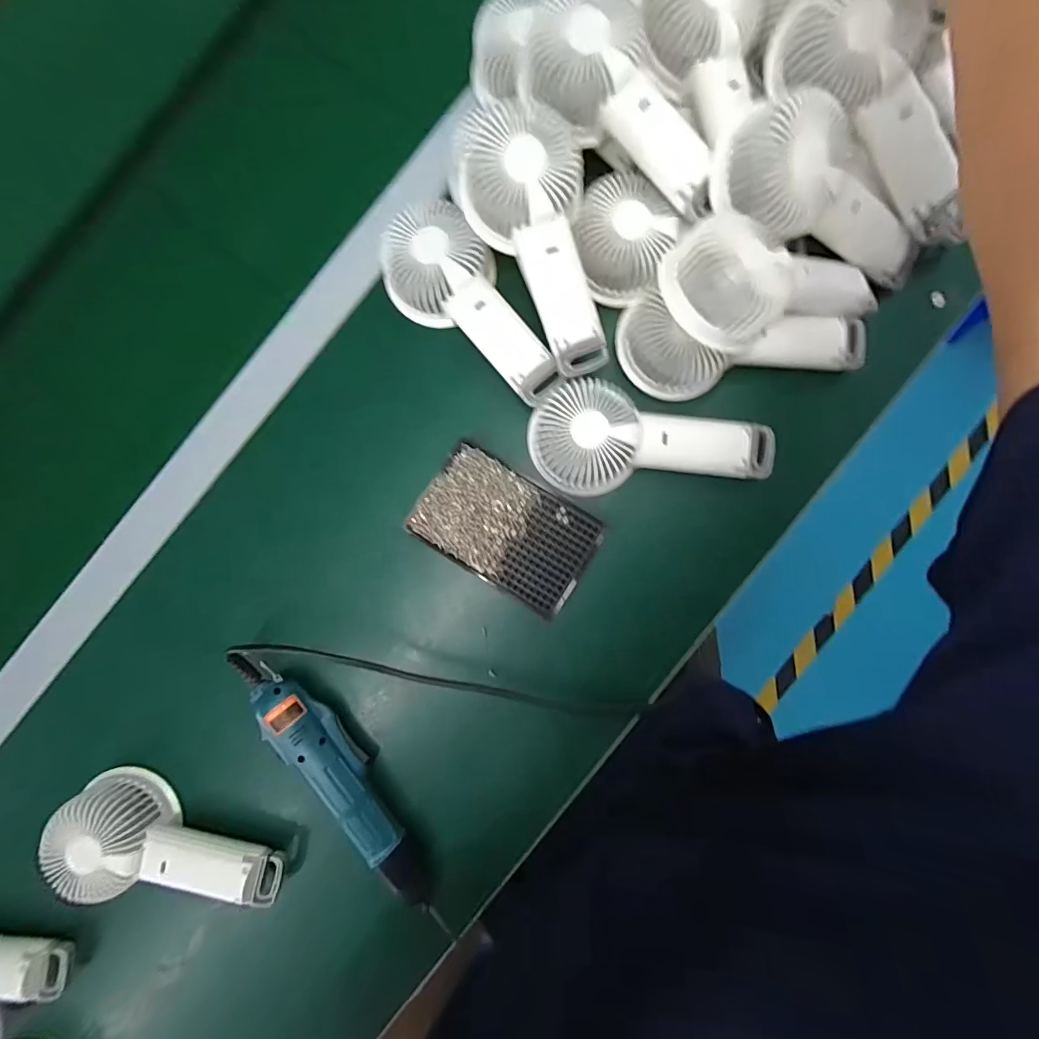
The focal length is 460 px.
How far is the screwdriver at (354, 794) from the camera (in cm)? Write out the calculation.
Edges: (227, 659), (437, 910)
Physical size across the view: about 25.5 cm
Size in the image = sqrt((437 - 227)^2 + (910 - 659)^2) = 327 px
Depth = focal length * physical size / size in the image = 460 * 25.5 / 327 = 35.9 cm
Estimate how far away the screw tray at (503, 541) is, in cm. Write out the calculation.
Edges: (430, 480), (583, 575)
Physical size across the view: about 14.1 cm
Size in the image = sqrt((583 - 430)^2 + (575 - 480)^2) = 180 px
Depth = focal length * physical size / size in the image = 460 * 14.1 / 180 = 36.0 cm
